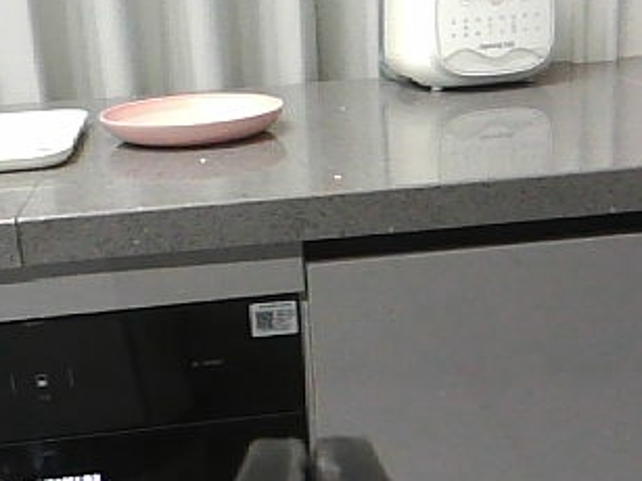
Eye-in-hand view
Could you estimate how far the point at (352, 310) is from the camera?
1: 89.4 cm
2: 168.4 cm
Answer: 1
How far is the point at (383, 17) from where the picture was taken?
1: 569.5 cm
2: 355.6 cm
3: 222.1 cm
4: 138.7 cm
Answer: 4
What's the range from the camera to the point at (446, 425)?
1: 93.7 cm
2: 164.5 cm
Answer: 1
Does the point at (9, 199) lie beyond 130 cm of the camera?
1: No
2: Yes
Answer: 1
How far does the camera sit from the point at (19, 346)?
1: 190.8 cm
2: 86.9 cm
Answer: 2
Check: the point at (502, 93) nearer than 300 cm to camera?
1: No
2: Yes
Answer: 2
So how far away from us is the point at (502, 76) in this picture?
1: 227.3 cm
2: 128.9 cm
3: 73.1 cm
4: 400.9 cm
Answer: 2
